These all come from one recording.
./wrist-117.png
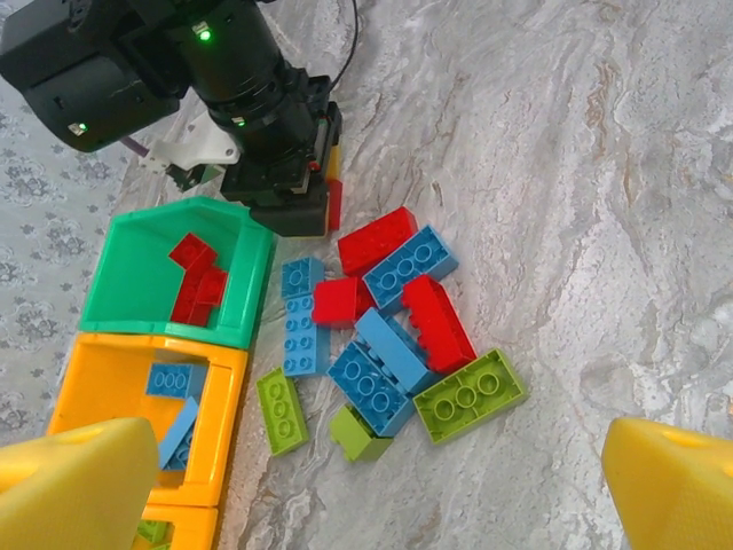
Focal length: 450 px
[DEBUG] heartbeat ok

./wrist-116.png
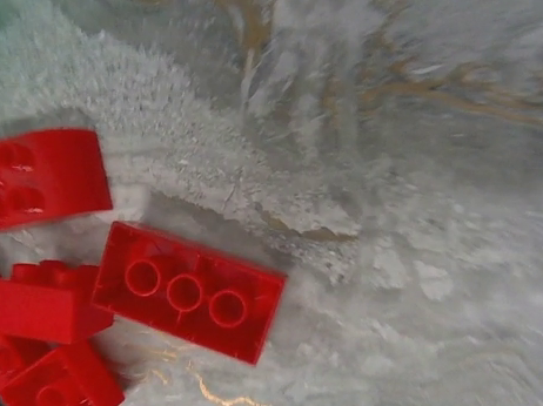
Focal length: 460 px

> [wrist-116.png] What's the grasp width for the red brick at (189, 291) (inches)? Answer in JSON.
{"value_in": 1.3}
